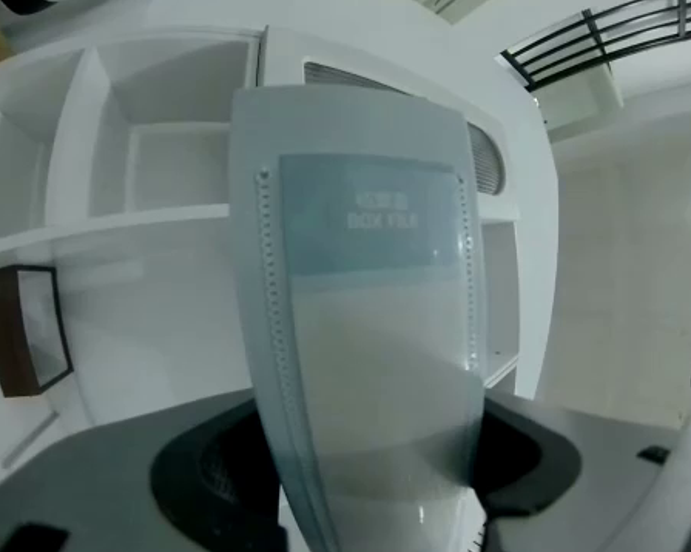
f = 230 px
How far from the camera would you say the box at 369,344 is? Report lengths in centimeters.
6.8 centimeters
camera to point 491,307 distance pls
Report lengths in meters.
0.599 meters
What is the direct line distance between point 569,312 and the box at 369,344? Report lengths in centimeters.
377.8 centimeters
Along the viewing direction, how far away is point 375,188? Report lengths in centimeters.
6.8 centimeters
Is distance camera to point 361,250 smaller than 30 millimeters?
no
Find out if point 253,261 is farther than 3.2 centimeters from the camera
yes
